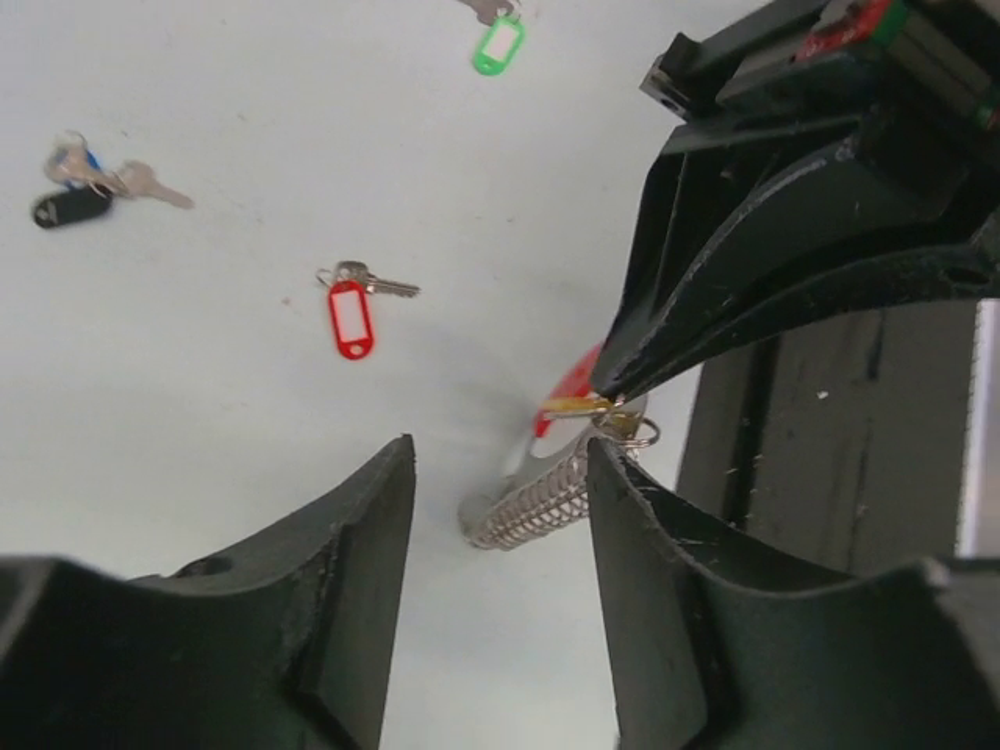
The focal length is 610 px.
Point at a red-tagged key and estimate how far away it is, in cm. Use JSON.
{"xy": [349, 305], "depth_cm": 35.8}
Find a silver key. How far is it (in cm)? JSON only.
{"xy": [349, 272], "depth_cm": 36.7}
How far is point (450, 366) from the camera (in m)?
0.357
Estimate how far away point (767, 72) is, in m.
0.123
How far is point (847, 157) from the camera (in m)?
0.106
